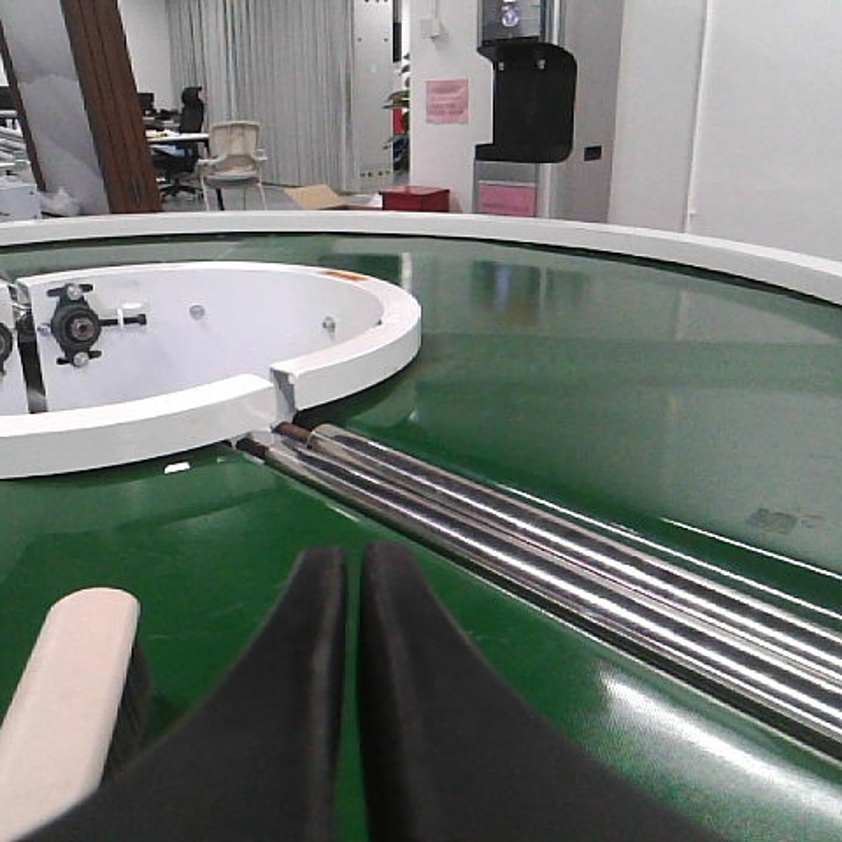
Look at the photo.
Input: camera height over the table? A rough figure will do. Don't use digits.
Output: Twenty-six centimetres.
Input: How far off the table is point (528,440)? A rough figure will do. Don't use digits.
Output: Zero centimetres.
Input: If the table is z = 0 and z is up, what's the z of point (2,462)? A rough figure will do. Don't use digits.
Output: Two centimetres.
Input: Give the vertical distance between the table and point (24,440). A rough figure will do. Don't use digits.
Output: Three centimetres.
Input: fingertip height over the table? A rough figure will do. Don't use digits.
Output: Nineteen centimetres.
